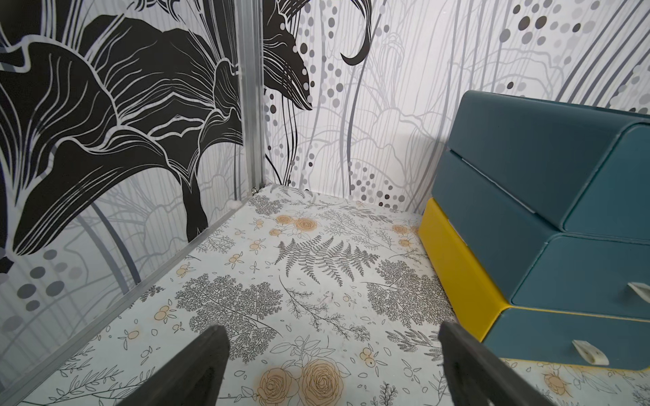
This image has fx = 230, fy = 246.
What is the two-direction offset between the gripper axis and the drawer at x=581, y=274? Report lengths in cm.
19.8 centimetres to the right; 3.8 centimetres down
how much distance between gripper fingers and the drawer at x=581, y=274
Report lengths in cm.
21.5 centimetres
